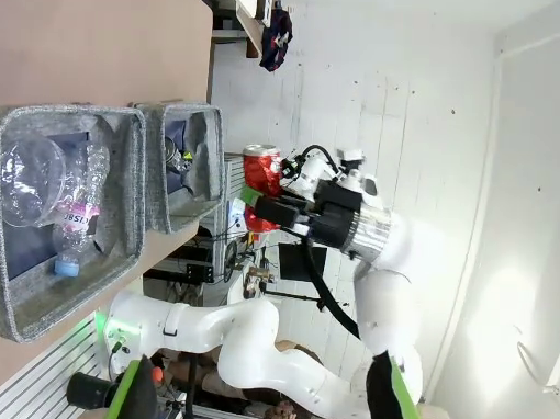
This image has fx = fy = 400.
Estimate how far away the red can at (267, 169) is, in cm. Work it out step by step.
True size ≈ 5.1 cm
Edges: (244, 171), (280, 169)
Apparent size = √((280 - 244)² + (171 - 169)²) = 36 px
Distance = focal length × true size / apparent size = 400 × 5.1 / 36 = 56.7 cm
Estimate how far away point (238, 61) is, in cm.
331.2
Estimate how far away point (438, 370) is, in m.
3.693
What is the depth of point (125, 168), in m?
0.536
